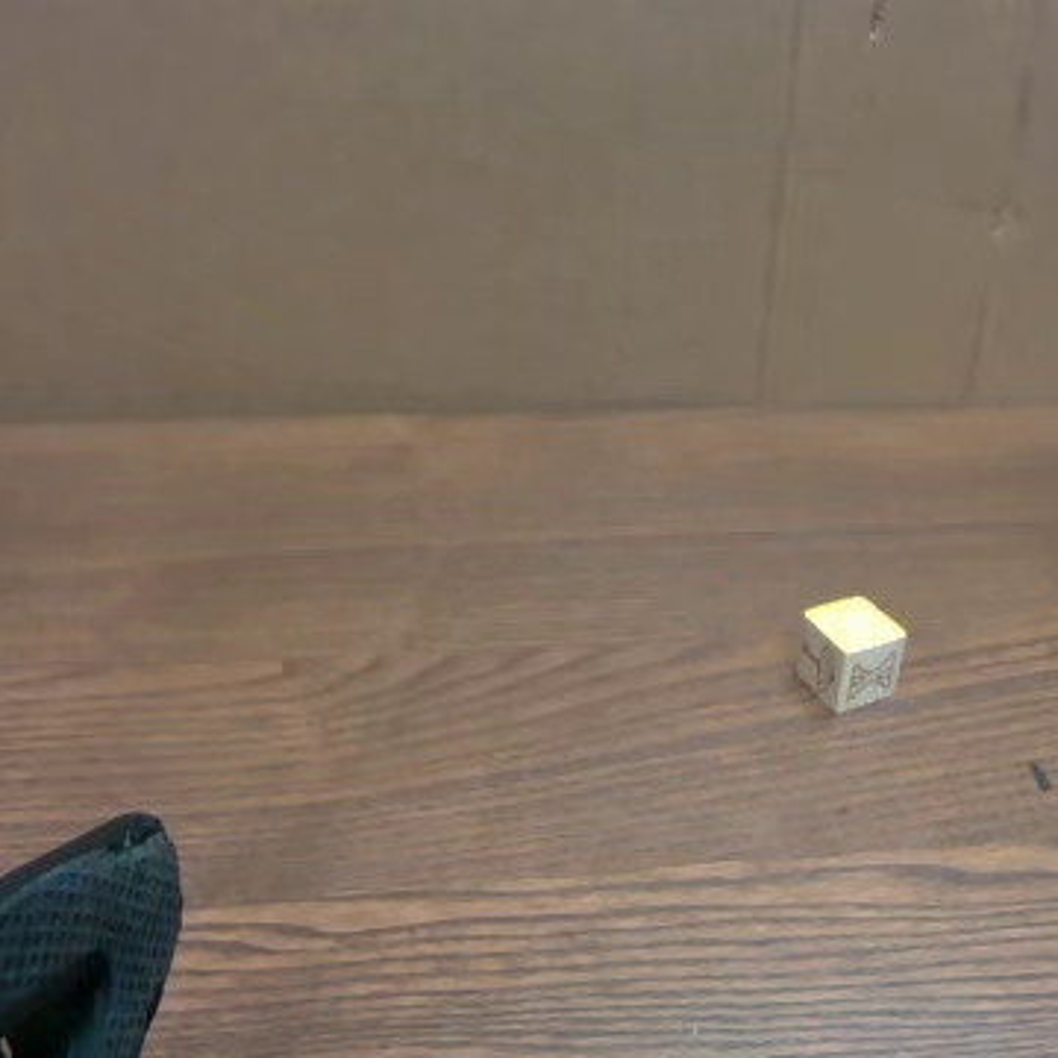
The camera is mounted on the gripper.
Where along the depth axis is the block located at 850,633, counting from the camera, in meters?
That's 0.362 m.
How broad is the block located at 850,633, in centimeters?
Maybe 3.9 cm.
